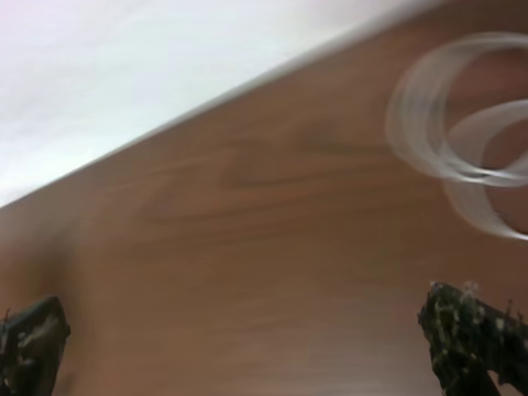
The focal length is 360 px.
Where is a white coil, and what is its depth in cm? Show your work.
Location: (441, 152)
Edge pixels: (488, 33), (488, 232)
Size in the image = 232 - 33 = 199 px
Real size: about 14.9 cm
Depth = focal length * real size / size in the image = 360 * 14.9 / 199 = 27.0 cm
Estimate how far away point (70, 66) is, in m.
0.33
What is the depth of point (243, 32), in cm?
30.8
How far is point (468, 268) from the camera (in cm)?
24.9
